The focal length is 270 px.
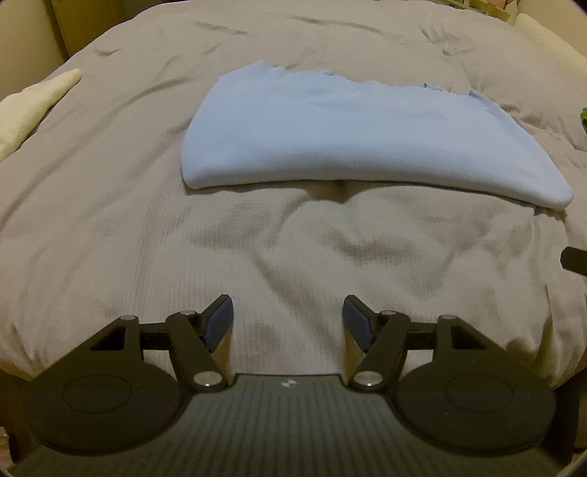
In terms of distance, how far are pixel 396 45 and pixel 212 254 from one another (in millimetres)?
598

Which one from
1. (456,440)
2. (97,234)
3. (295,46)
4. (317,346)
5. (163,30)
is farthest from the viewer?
(163,30)

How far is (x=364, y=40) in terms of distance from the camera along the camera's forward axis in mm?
469

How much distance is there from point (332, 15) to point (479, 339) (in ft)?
2.725

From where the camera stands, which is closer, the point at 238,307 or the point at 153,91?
the point at 238,307

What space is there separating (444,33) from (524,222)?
0.707m

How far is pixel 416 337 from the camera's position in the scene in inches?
3.34

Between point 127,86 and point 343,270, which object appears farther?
point 127,86

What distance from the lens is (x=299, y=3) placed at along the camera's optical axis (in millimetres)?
670

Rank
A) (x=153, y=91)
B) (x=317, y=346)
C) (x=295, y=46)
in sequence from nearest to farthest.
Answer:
(x=317, y=346) < (x=153, y=91) < (x=295, y=46)

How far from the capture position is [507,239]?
0.188m

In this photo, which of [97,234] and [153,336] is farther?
[97,234]

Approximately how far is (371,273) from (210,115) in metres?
0.192

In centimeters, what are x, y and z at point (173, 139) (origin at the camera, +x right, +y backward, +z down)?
(-12.9, -26.5, -10.6)

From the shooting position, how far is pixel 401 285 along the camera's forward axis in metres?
0.175

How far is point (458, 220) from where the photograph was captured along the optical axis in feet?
0.647

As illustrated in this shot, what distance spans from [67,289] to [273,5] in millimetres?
937

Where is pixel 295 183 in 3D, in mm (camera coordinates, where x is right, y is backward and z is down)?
(3, -211, -41)

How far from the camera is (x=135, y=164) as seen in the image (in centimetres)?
24.7

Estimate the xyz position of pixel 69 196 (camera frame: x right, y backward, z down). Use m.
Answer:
(-0.248, -0.227, -0.044)

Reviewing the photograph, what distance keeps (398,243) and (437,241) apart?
0.113 ft

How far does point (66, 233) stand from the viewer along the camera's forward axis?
200 mm

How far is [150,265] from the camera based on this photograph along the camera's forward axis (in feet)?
0.605
